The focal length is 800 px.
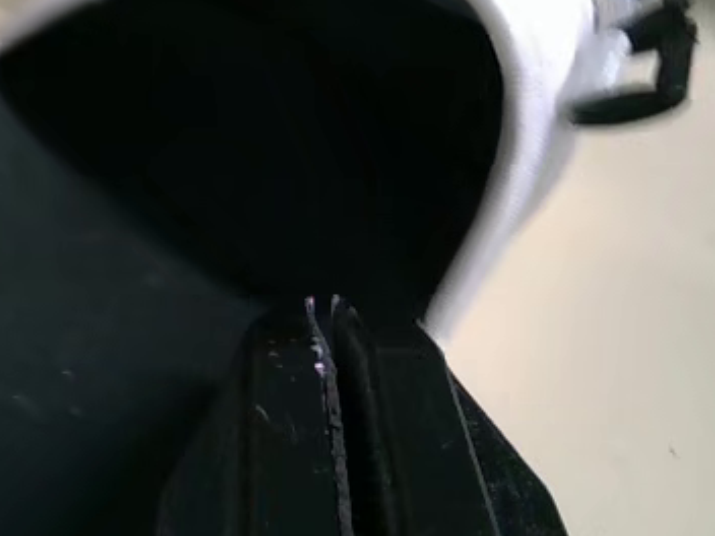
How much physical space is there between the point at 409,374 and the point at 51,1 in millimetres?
108

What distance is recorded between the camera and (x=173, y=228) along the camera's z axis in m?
0.128

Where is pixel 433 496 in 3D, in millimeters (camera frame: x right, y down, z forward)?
(6, 18, 63)

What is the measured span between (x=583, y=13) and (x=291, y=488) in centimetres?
9.4

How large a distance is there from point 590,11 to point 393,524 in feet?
0.313

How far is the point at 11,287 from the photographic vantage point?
0.111m

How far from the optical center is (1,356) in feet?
0.340

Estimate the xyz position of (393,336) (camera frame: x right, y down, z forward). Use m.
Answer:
(0.003, 0.007, 0.080)

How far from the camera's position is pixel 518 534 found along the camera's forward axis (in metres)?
0.064

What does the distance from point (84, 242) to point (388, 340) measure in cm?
6.4

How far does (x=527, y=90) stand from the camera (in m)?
0.109

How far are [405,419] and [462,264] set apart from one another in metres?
0.066

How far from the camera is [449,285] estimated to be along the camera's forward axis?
0.134 meters

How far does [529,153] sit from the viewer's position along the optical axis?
0.377 ft

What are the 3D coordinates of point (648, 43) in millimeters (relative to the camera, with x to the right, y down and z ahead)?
(45, -35, 131)

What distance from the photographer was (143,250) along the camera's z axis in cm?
12.4

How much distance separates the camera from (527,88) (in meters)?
0.109
